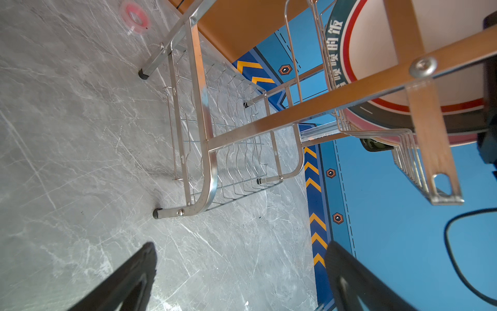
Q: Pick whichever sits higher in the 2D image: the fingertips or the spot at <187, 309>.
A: In the 2D image, the fingertips appear higher than the spot at <187, 309>.
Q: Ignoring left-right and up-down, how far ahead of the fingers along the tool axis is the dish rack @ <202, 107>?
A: 14.2cm in the pointing direction.
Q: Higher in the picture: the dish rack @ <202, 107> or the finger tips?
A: In the picture, the dish rack @ <202, 107> appears higher than the finger tips.
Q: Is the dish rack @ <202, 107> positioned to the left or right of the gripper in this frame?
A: Looks like left.
